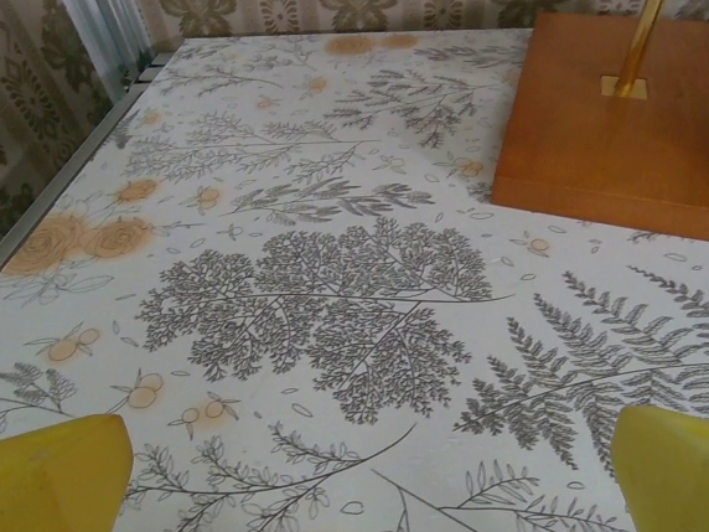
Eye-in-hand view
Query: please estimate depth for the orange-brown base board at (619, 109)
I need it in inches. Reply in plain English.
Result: About 10.4 inches.
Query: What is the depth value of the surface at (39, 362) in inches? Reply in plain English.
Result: The camera is 8.0 inches from the surface at (39, 362).
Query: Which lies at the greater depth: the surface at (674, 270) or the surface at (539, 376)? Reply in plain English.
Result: That would be the surface at (674, 270).
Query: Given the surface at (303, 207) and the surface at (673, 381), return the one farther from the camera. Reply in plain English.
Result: The surface at (303, 207) is further away.
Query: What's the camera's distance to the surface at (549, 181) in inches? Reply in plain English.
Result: 9.0 inches, roughly.
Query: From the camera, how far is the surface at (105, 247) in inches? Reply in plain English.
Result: Maybe 9.8 inches.
